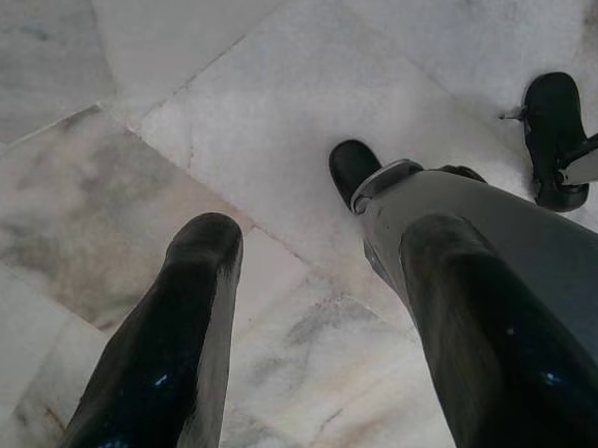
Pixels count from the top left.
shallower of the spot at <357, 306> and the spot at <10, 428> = The spot at <357, 306>
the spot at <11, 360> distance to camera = 0.685 m
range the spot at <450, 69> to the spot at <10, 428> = 0.937 m
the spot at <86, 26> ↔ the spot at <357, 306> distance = 0.538 m
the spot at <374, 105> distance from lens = 0.565 m
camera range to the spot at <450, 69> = 0.554 m
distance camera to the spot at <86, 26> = 0.529 m
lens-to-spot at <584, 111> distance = 0.564 m
